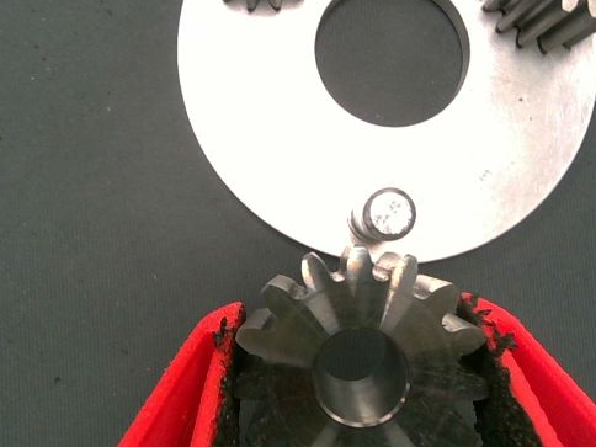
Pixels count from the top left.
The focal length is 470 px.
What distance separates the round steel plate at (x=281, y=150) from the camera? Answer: 152 mm
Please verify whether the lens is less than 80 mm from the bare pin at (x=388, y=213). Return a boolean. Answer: false
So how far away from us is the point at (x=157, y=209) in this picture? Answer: 157 mm
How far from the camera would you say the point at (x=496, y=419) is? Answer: 78 mm
